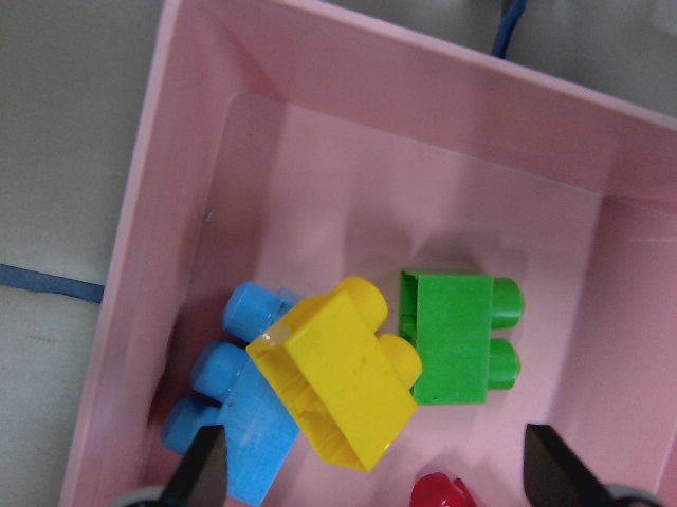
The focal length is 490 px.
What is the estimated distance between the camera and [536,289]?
27.8 centimetres

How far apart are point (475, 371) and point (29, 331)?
0.735 ft

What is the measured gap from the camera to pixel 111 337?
15.2 centimetres

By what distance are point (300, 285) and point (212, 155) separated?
0.262ft

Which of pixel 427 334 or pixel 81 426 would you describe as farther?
pixel 427 334

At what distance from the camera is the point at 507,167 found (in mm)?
268

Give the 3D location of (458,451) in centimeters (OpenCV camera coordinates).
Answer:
(6.8, 11.3, 28.3)

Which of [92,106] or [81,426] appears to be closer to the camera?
[81,426]

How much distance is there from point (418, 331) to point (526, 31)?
172 mm

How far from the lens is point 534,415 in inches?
11.29

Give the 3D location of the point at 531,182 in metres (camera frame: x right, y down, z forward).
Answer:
(0.105, -0.041, 0.271)

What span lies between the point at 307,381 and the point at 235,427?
6.4 centimetres

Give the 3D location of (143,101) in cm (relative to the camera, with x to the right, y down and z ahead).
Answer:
(-9.8, -7.6, 24.2)

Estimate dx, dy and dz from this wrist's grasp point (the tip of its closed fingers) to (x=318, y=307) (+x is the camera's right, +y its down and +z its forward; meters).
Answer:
(-0.021, -0.038, 0.021)

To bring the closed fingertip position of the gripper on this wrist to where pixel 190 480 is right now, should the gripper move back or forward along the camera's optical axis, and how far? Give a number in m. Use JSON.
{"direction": "back", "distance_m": 0.046}

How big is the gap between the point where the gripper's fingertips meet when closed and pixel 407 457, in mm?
135

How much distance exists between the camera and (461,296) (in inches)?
9.30

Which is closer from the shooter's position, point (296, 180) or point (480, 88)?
point (480, 88)

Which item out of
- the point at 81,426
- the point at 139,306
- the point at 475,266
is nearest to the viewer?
the point at 81,426

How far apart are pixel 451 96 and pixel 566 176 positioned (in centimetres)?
11.0

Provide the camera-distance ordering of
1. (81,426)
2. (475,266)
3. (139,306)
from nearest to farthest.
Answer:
(81,426)
(139,306)
(475,266)

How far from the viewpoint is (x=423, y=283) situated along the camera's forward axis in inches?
9.24

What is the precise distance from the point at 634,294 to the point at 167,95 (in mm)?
272

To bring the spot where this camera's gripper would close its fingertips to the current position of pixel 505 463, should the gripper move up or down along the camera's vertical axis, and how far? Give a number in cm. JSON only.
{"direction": "down", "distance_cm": 6.5}

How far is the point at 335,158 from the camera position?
10.03 inches

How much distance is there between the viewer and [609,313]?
0.939ft

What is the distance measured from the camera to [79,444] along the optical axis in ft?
0.496
